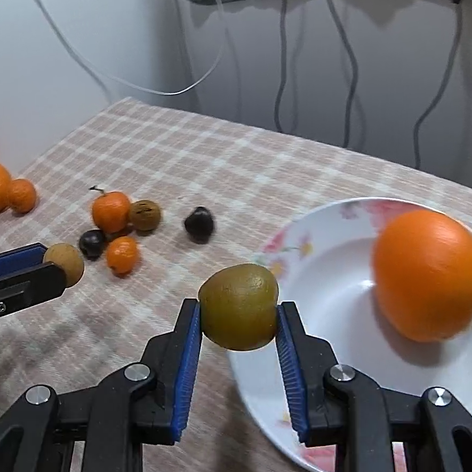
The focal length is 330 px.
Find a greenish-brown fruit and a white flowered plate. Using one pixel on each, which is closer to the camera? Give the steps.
Greenish-brown fruit: pixel (239, 298), depth: about 11.1 cm
White flowered plate: pixel (319, 257), depth: about 20.2 cm
Compare the depths: 11.1 < 20.2
Closer: greenish-brown fruit
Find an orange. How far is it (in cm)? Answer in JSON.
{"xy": [425, 260], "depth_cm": 13.7}
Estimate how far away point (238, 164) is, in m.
0.308
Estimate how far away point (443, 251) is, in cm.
13.4
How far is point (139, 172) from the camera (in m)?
0.326
